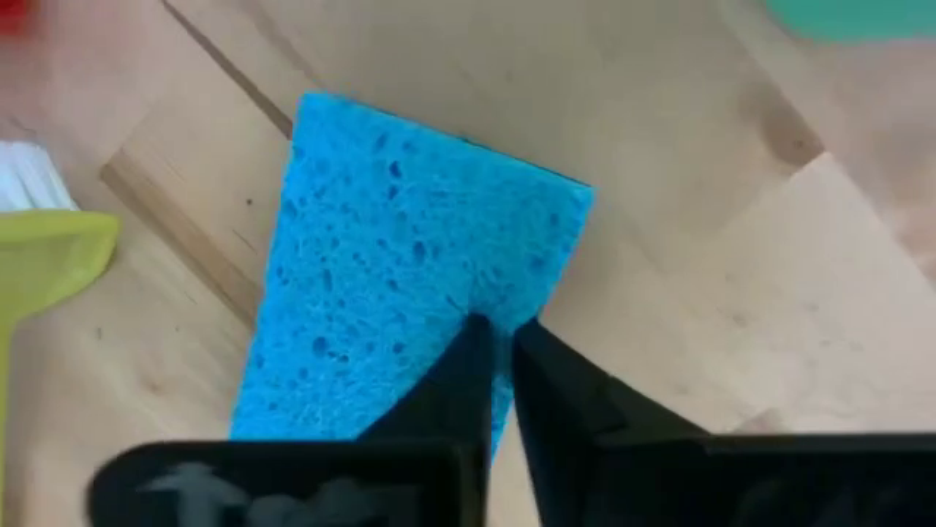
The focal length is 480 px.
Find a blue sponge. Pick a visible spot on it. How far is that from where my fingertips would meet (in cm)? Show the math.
Where the fingertips would meet: at (513, 344), depth ≈ 10.9 cm
Blue sponge: at (395, 278), depth ≈ 10.5 cm
Ahead = object depth - fingertip depth = 10.5 - 10.9 = -0.4 cm
Right of the fingertips ≈ -2.6 cm
Down from the fingertips ≈ -1.5 cm
Total distance = √(ahead² + right² + down²) = √((-0.4)² + (-2.6)² + (-1.5)²) = 3.0 cm
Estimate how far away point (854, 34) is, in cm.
9.8
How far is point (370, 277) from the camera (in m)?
0.105
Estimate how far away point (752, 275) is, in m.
0.112
